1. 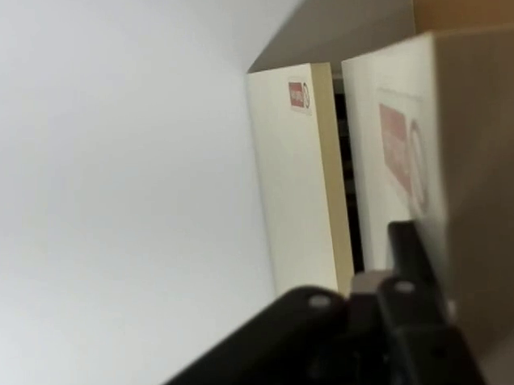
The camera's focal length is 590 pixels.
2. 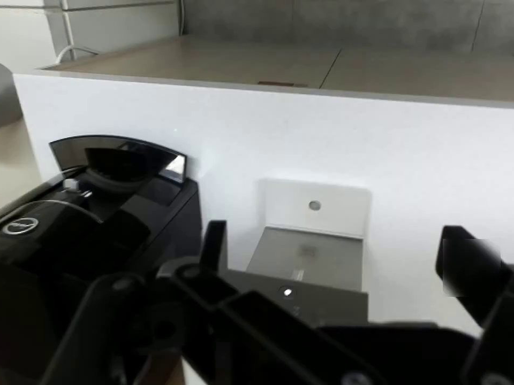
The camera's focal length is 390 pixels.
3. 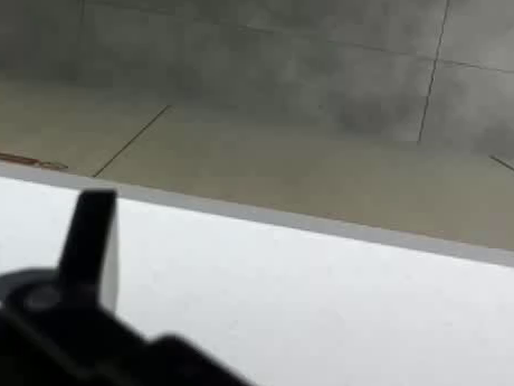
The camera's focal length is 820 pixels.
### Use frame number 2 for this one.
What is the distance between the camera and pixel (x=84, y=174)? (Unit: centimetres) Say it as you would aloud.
seventy centimetres

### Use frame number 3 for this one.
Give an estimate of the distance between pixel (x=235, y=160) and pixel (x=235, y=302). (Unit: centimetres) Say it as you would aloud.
thirty centimetres

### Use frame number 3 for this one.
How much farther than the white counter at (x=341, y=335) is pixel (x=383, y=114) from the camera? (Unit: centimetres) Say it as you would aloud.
eighty-nine centimetres

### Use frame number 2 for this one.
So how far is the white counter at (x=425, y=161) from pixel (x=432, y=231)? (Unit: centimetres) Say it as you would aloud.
fourteen centimetres

